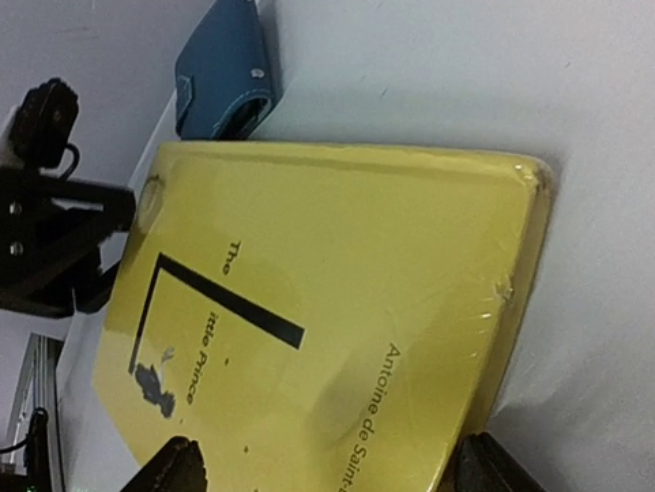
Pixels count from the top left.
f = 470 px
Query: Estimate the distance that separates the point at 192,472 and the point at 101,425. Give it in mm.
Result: around 269 millimetres
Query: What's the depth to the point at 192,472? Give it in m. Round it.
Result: around 0.08 metres
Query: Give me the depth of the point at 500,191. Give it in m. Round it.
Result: around 0.10 metres
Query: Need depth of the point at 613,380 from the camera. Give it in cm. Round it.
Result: around 8 centimetres
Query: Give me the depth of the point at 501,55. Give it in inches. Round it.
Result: around 5 inches
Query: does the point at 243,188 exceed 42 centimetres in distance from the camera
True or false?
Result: false
